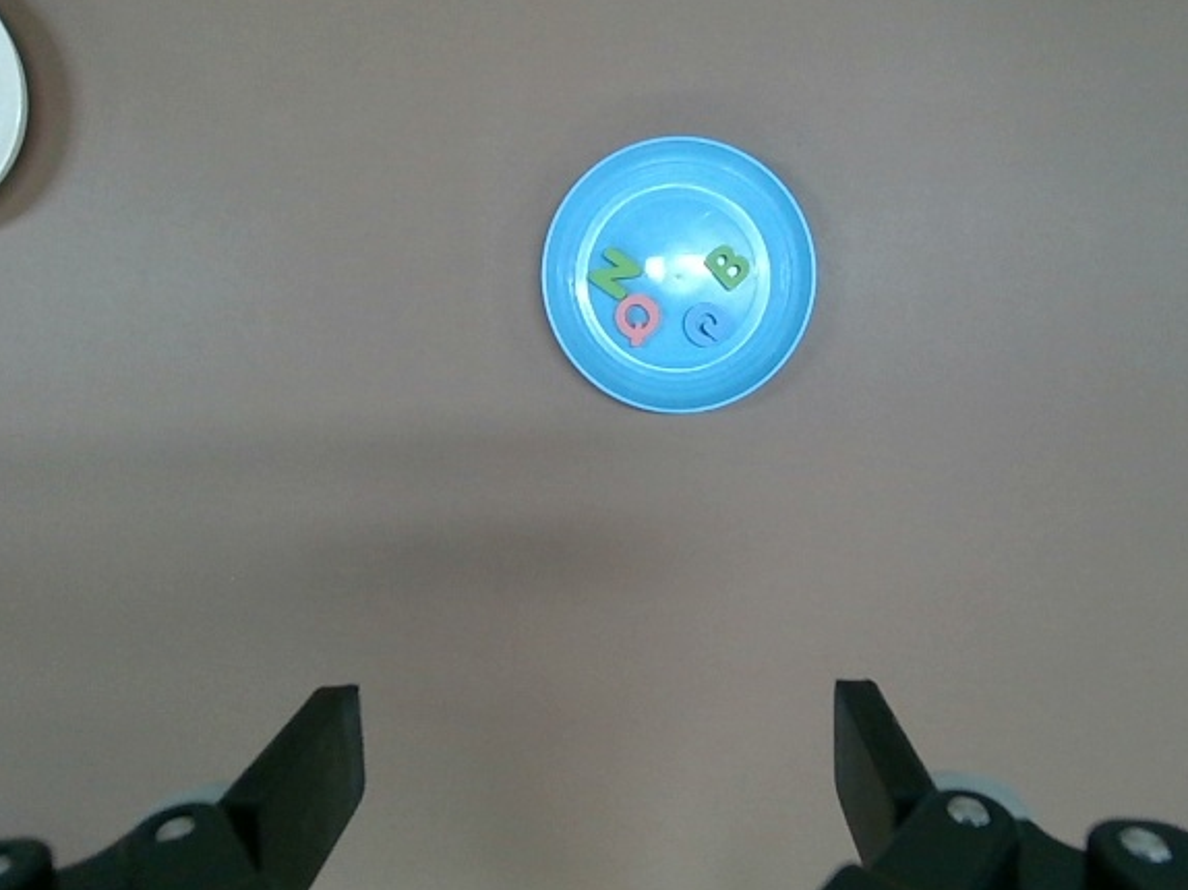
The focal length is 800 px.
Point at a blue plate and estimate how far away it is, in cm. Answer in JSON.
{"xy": [679, 257], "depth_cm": 59.2}
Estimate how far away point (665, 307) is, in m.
0.59
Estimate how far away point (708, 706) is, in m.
0.63
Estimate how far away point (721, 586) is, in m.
0.62
